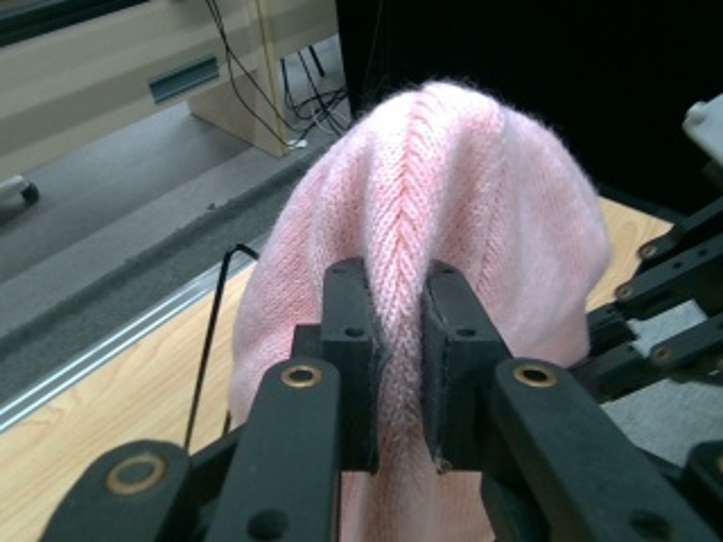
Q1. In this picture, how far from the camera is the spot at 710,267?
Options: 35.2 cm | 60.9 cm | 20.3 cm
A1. 20.3 cm

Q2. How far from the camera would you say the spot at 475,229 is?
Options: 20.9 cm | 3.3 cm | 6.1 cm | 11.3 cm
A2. 11.3 cm

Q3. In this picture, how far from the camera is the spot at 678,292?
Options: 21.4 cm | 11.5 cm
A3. 21.4 cm

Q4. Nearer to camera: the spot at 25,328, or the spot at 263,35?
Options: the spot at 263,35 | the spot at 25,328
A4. the spot at 25,328

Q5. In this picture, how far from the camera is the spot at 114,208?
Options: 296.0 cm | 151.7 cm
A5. 151.7 cm

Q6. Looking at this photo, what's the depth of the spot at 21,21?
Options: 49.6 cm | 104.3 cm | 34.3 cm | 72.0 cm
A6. 72.0 cm

